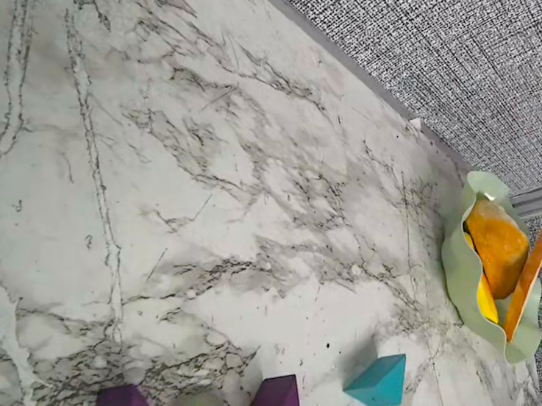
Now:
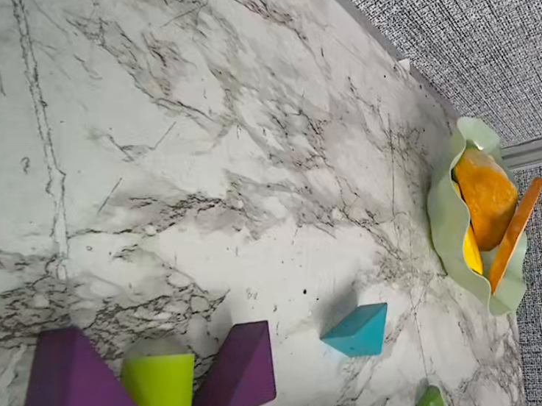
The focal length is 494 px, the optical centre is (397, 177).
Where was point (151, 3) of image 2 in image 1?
[191, 91]
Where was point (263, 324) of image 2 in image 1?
[291, 378]
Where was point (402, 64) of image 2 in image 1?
[413, 123]
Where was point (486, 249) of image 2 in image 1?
[500, 297]
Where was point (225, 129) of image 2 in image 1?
[254, 198]
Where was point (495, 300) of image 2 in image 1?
[511, 348]
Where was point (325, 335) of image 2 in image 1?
[348, 387]
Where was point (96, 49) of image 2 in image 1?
[146, 136]
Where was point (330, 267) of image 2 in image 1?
[351, 321]
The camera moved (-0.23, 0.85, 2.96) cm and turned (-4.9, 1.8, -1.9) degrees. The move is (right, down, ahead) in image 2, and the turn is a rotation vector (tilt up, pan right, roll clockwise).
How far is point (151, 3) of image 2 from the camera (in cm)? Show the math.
Same point in image 1: (191, 91)
Lens distortion: small, but non-square pixels can throw off triangulation
Depth by eye ≈ 28.1 cm
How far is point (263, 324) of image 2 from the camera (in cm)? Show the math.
Same point in image 1: (291, 378)
Lens distortion: small, but non-square pixels can throw off triangulation
Depth by eye ≈ 27.8 cm
